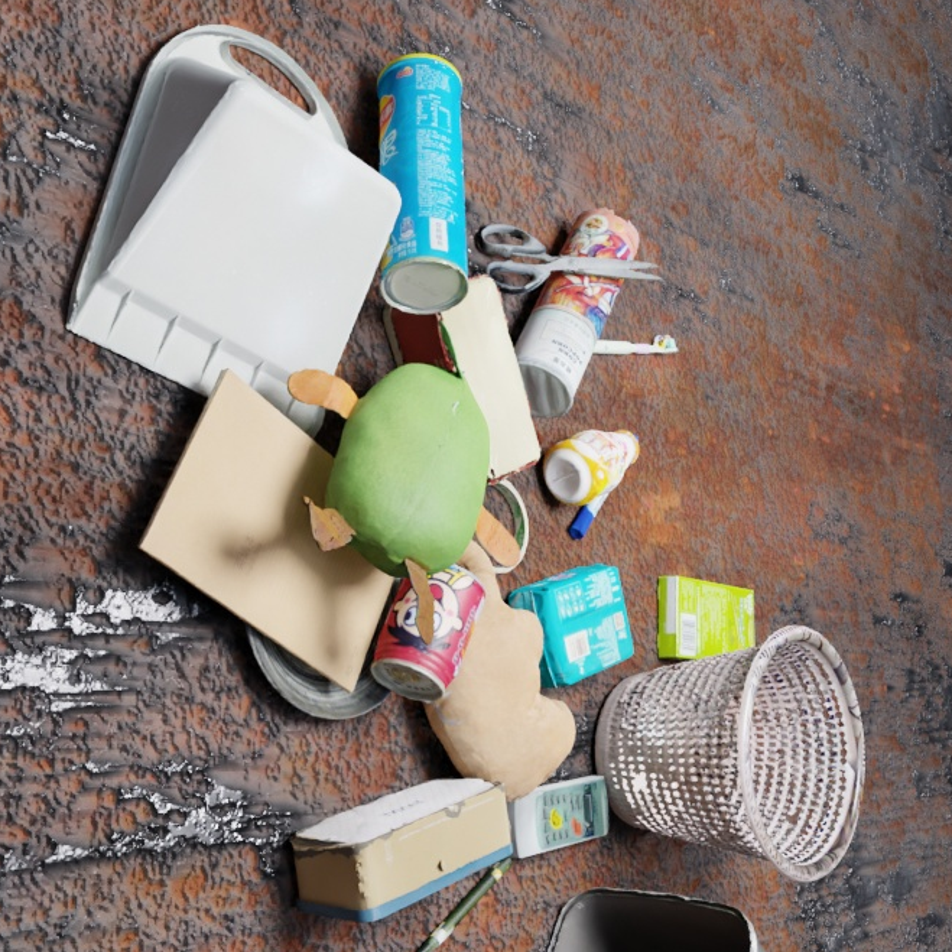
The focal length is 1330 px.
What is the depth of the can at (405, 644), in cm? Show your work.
Edges: (457, 565), (406, 698)
Physical size across the view ≈ 11.0 cm
Size in the image = √((457 − 406)² + (698 − 565)²) = 142 px
Distance from the camera = focal length × physical size / size in the image = 1330 × 11.0 / 142 = 103.0 cm
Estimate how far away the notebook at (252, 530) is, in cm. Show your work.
Edges: (181, 454), (387, 598)
Physical size across the view ≈ 18.2 cm
Size in the image = √((387 − 181)² + (598 − 454)²) = 251 px
Distance from the camera = focal length × physical size / size in the image = 1330 × 18.2 / 251 = 96.4 cm
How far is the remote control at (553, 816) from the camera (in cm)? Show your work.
Edges: (512, 827), (607, 803)
Physical size across the view ≈ 8.9 cm
Size in the image = √((607 − 512)² + (827 − 803)²) = 98 px
Distance from the camera = focal length × physical size / size in the image = 1330 × 8.9 / 98 = 120.8 cm
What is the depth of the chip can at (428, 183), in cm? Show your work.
Edges: (421, 53), (423, 314)
Physical size across the view ≈ 21.0 cm
Size in the image = √((423 − 421)² + (314 − 53)²) = 261 px
Distance from the camera = focal length × physical size / size in the image = 1330 × 21.0 / 261 = 107.0 cm
